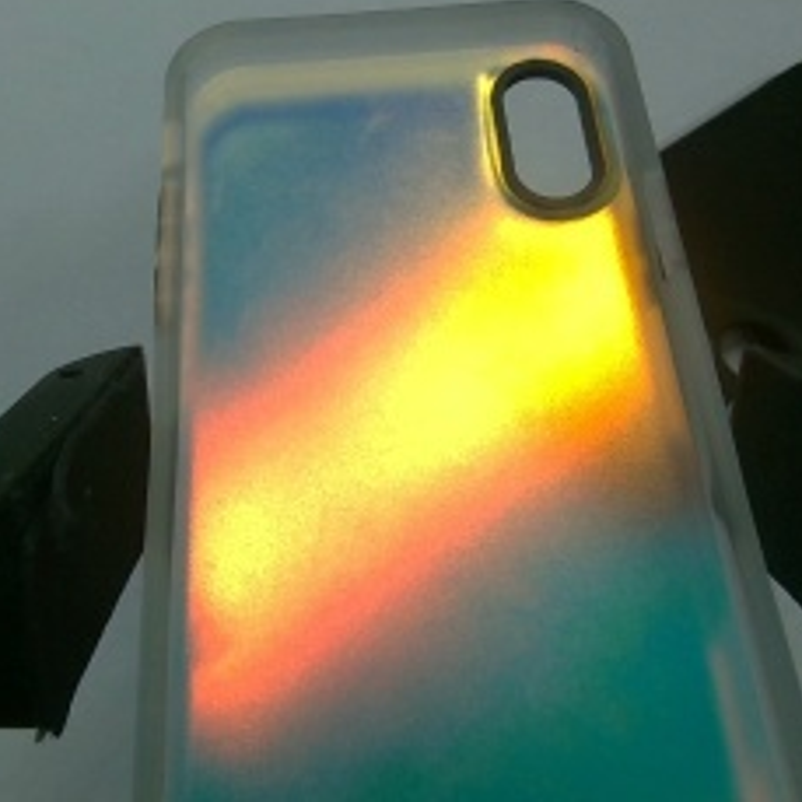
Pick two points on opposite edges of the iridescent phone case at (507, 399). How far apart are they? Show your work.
Actual span ≈ 6.6 cm
Opposite edges: (155, 399), (719, 399)
Span in pixels = 719 - 155 = 564 px
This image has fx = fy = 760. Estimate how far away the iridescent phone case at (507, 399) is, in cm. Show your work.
Depth = focal length × actual span / span in pixels = 760 × 6.6 / 564 = 8.9 cm
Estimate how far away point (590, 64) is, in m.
0.107
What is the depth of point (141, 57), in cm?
22.9
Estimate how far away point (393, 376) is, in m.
0.091
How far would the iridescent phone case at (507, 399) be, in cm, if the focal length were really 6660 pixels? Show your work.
Depth = focal length × actual span / span in pixels = 6660 × 6.6 / 564 = 77.9 cm
